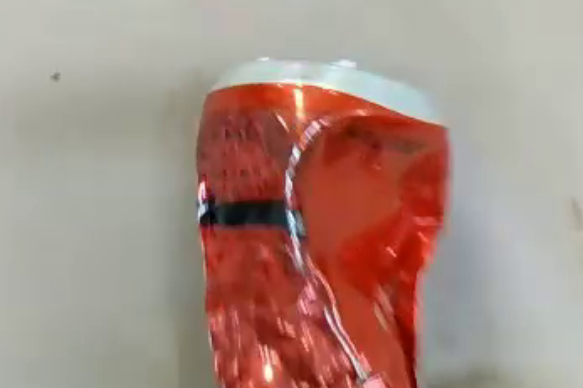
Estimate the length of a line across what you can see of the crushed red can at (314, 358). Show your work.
Actual span: about 4.3 cm
Endpoints: (214, 358), (416, 358)
Span in the image = 416 - 214 = 202 px
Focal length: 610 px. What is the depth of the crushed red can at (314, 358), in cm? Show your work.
Depth = focal length * actual span / span in the image = 610 * 4.3 / 202 = 13.0 cm
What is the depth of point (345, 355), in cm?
11.9
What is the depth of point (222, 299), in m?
0.125
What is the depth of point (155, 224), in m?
0.157
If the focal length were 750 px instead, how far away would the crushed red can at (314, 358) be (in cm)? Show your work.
Depth = focal length * actual span / span in the image = 750 * 4.3 / 202 = 16.0 cm
